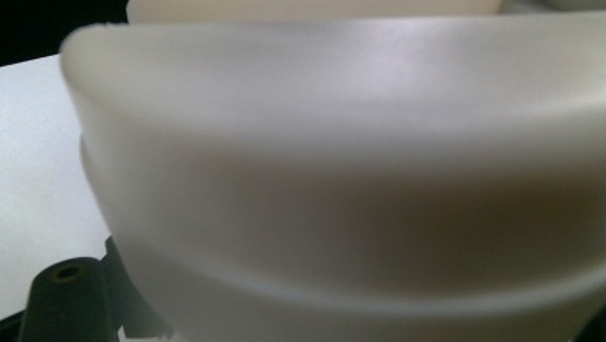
### What's the range from the camera to the point at (9,217)? Tell me briefly.
Estimated at 0.169 meters.

### Based on this photo, what's the distance between the point at (65,198) and the point at (67,121)? Tell me briefly.
About 0.096 meters apart.

### Depth reading at the point at (14,220)? Tell me briefly.
Approximately 0.167 meters.

### depth check: the point at (65,198) beyond the point at (35,254)? (Y/N)
Y

### The point at (41,259) vs the point at (47,87), which is nearer the lens? Tell me briefly.
The nearer one is the point at (41,259).

### Would the point at (67,121) be more than 0.51 meters from the camera in this shot? (Y/N)
N

